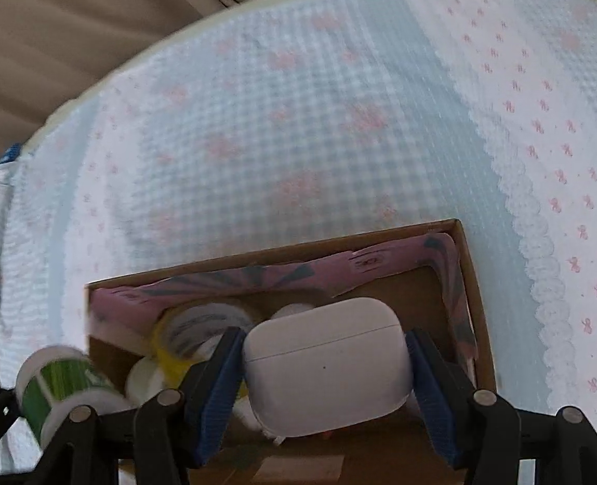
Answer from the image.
### which one closer to camera, the white earbud case at (329, 367) or point (325, 161)?
A: the white earbud case at (329, 367)
B: point (325, 161)
A

### Depth to point (438, 182), please.
A: 427 millimeters
B: 273 millimeters
B

### When you look at this picture and think about how far things are from the camera, which would you say is nearer, point (429, 88) or point (96, 143)?
A: point (429, 88)
B: point (96, 143)
A

### Quick one: depth of point (373, 48)?
A: 94 millimeters
B: 144 millimeters
C: 336 millimeters
D: 220 millimeters
C

### How much distance separates the camera from point (275, 226)?
A: 624 millimeters
B: 1251 millimeters
C: 311 millimeters
C

